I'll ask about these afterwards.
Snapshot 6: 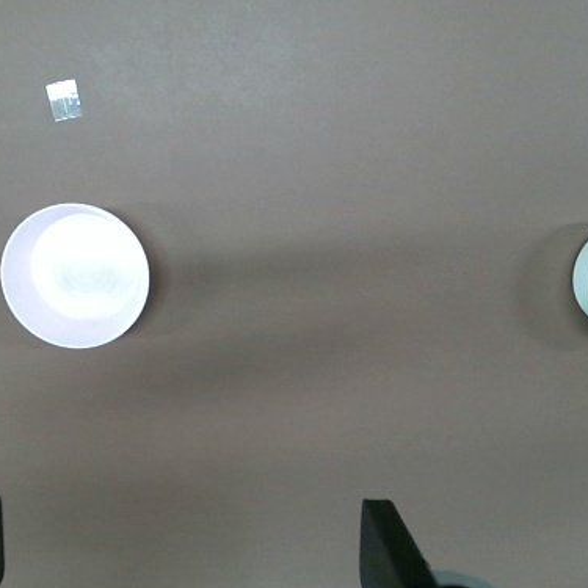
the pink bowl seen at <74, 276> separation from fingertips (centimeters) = 38.6
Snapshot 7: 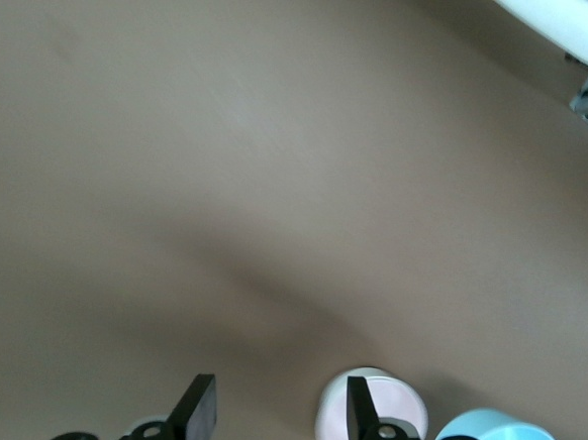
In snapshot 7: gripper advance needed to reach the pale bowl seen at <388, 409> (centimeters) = 30.0
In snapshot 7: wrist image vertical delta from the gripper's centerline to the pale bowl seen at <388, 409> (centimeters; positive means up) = -16.4
